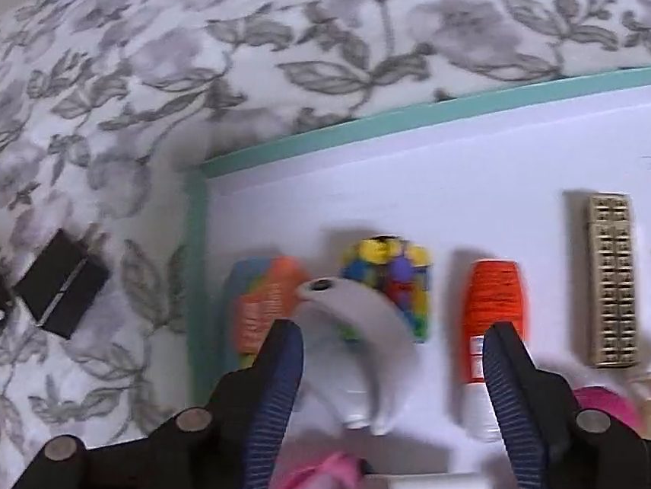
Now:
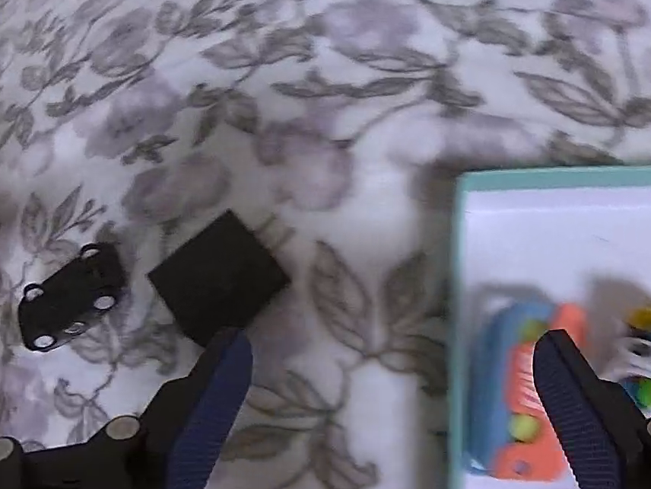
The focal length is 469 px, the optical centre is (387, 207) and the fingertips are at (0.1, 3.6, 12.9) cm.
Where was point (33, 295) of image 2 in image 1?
out of view
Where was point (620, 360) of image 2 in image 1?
[300, 299]
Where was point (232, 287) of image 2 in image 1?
[67, 288]
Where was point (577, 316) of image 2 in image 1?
[291, 267]
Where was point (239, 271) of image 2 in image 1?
[70, 274]
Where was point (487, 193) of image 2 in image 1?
[223, 177]
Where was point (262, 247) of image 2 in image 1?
[84, 252]
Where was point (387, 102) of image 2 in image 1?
[173, 118]
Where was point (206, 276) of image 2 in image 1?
[52, 282]
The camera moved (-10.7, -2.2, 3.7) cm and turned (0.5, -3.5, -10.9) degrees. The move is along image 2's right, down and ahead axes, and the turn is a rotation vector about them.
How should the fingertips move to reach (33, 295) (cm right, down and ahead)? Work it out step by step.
Same point in image 1: out of view, so can't triangulate
Depth by eye ≈ 20.0 cm
Right of the camera ≈ -19.5 cm
Down from the camera ≈ 4.8 cm
Offset = (right, down, depth) - fingertips = (-19.5, 4.8, 20.0) - (0.1, 3.6, 12.9) = (-19.6, 1.2, 7.1) cm
Between the fingers? no
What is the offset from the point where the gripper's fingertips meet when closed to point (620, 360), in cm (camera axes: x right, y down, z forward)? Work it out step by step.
Same point in image 1: (300, 299)
Lens distortion: too large to triangulate
Depth by eye ≈ 13.9 cm
Right of the camera ≈ 7.9 cm
Down from the camera ≈ 5.2 cm
Offset = (right, down, depth) - fingertips = (7.9, 5.2, 13.9) - (0.1, 3.6, 12.9) = (7.8, 1.6, 1.0) cm
Between the fingers? no
